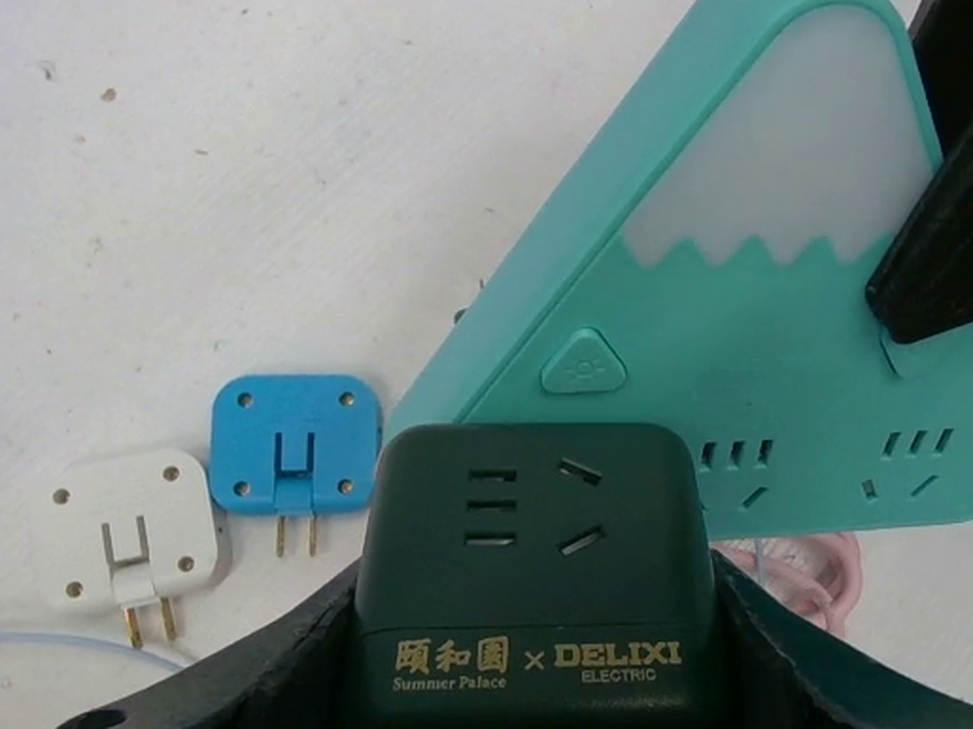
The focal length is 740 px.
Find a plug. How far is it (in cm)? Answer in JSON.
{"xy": [121, 527], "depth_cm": 27.7}
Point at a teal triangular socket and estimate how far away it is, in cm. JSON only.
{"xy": [681, 291], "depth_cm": 12.7}
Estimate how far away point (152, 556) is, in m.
0.277
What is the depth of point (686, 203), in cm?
11.8
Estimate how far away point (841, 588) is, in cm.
31.2
